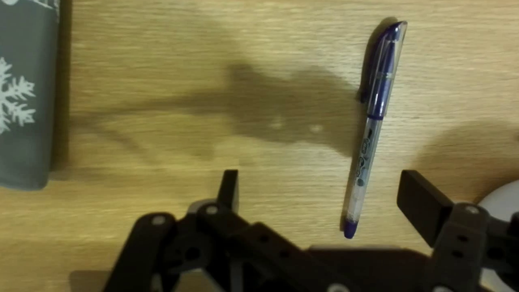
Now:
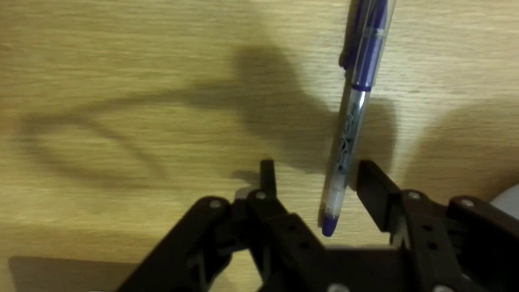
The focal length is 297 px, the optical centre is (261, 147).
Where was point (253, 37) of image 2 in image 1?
[290, 80]
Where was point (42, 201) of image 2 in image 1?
[105, 220]
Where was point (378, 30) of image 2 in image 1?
[388, 73]
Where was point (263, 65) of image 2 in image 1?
[297, 101]
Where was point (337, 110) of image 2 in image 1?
[356, 135]
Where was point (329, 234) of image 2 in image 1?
[350, 237]
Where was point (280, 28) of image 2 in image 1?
[311, 72]
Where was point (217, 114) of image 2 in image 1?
[259, 141]
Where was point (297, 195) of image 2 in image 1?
[322, 204]
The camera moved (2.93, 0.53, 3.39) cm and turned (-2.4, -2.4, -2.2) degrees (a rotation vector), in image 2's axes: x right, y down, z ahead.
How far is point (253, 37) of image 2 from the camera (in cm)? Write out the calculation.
Match in image 1: (290, 80)
Lens distortion: small
With the camera's turn undone = (290, 80) rotated by (2.4, 2.4, 2.2) degrees = (306, 68)
Disparity in x = 306 - 253 = 53 px
Pixels from centre = 306 - 261 = 45 px
Depth = (focal length × move right - pixels from centre × move ahead) / disparity = (297 × 2.93 - 45 × 3.39) / 53 = (870.21 - 152.55) / 53 = 717.66 / 53 = 13.5 cm
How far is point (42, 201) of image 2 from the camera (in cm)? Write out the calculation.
Match in image 1: (105, 220)
Lens distortion: small
With the camera's turn undone = (105, 220) rotated by (2.4, 2.4, 2.2) degrees = (119, 200)
Disparity in x = 119 - 42 = 77 px
Pixels from centre = 119 - 261 = -142 px
Depth = (focal length × move right - pixels from centre × move ahead) / disparity = (297 × 2.93 - (-142) × 3.39) / 77 = (870.21 - (-481.38)) / 77 = 1351.59 / 77 = 17.6 cm
